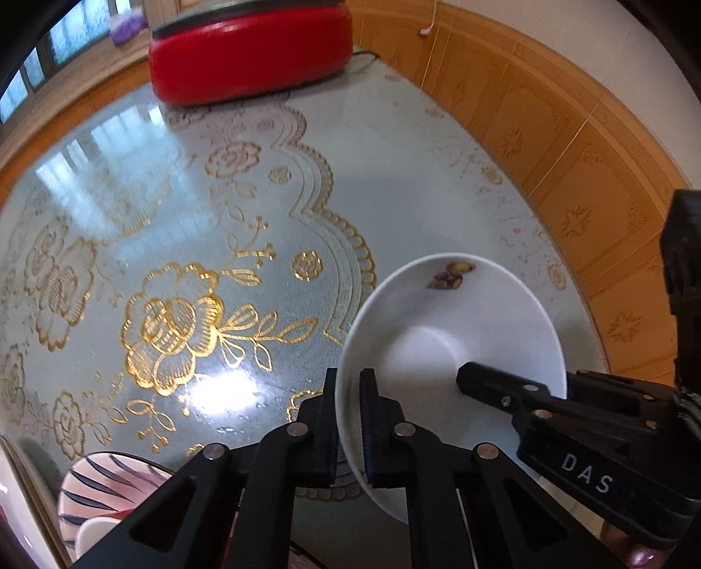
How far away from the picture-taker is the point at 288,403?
0.140m

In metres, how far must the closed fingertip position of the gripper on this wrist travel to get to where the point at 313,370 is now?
0.026

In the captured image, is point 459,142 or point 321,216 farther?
point 459,142

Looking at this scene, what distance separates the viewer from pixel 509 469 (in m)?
0.054

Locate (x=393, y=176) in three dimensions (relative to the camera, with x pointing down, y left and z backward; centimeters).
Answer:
(-11.0, -3.8, -20.8)

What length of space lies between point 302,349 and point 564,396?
0.452 feet

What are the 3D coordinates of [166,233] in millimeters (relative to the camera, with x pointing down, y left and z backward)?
(-58, 144, -173)

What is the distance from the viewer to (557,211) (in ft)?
2.210

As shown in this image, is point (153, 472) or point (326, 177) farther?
point (326, 177)

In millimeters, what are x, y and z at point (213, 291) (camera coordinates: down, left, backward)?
(-9, 87, -159)

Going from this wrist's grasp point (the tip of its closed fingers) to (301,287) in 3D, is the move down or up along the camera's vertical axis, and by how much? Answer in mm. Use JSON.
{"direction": "up", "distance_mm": 46}

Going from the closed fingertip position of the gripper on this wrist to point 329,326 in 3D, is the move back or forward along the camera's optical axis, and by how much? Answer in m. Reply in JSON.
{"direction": "forward", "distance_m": 0.027}

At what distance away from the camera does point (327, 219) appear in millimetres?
185

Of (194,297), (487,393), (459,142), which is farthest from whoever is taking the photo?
(459,142)

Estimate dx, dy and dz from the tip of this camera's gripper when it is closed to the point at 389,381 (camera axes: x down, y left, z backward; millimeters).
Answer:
(6, -22, -9)

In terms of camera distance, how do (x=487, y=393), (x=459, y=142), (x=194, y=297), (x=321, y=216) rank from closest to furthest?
(x=487, y=393) < (x=194, y=297) < (x=321, y=216) < (x=459, y=142)

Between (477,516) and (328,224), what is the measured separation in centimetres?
18.2

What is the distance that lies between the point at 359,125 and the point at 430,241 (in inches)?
6.17

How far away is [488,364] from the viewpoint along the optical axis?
0.130 metres

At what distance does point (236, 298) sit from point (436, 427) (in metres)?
0.142

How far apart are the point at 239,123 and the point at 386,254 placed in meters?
0.225

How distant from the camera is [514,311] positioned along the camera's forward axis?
0.111m

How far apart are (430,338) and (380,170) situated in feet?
0.491

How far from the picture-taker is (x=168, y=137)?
22.1 centimetres

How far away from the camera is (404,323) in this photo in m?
0.139

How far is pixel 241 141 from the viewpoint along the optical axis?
0.708ft

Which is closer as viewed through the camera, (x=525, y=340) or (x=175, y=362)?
(x=525, y=340)
